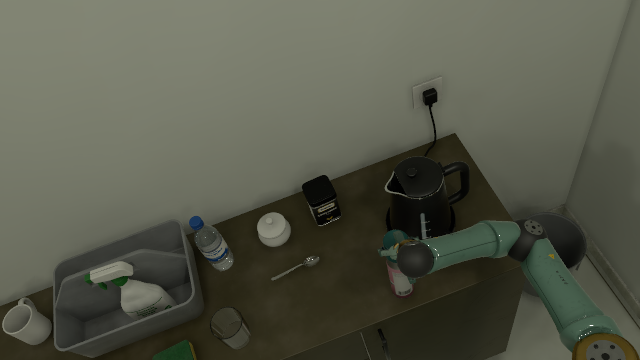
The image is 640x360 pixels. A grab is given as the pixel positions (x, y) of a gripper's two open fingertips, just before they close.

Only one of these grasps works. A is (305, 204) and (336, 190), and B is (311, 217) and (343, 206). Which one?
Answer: A

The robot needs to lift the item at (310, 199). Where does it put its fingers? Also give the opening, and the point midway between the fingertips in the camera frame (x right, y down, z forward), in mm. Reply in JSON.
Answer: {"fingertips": [[305, 202], [336, 189]], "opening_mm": 89, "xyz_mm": [2, 43, 1451]}

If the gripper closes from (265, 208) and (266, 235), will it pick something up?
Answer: No

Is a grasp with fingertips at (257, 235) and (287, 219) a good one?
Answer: Yes

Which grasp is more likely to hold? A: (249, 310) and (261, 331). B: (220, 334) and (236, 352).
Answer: B

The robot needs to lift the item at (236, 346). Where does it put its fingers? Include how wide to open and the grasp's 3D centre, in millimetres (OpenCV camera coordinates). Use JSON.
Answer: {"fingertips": [[226, 349], [250, 320]], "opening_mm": 88, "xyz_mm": [-194, 368, 1296]}

